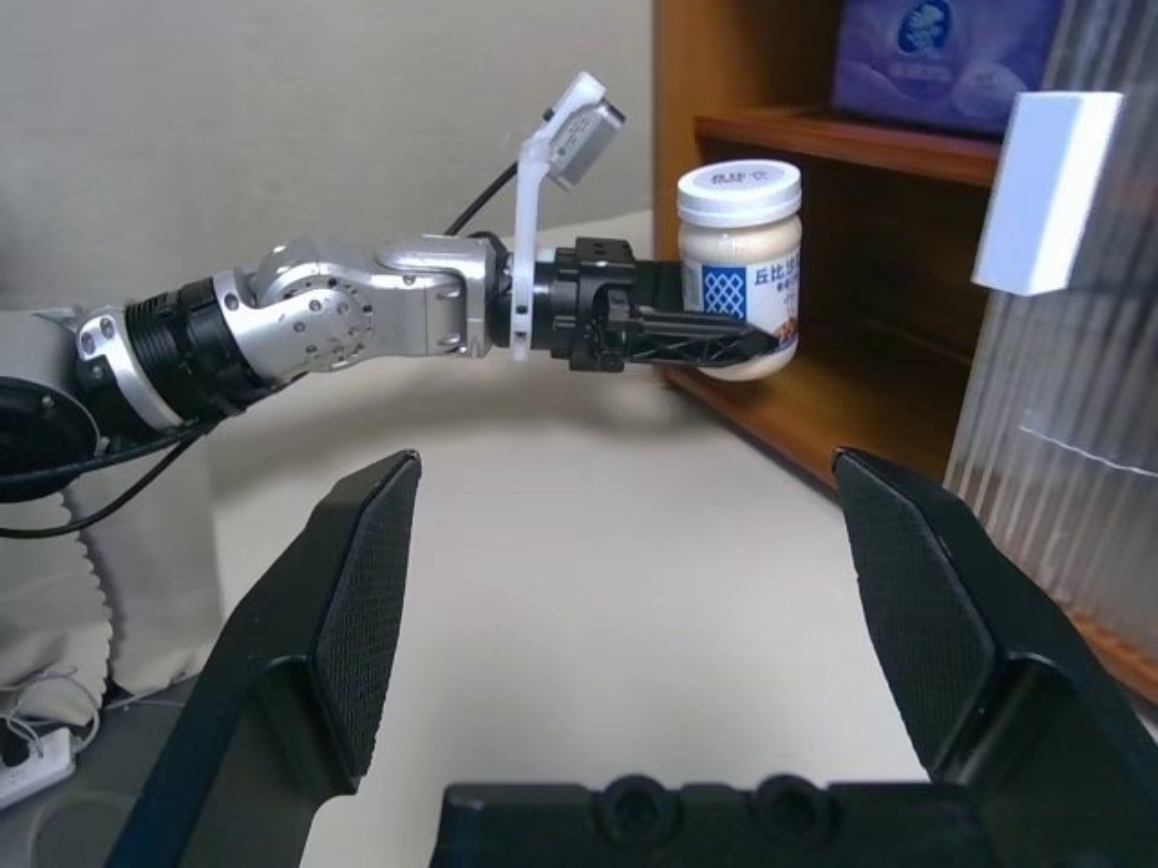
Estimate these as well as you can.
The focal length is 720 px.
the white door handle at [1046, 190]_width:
1.1 inches
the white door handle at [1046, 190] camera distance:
7.9 inches
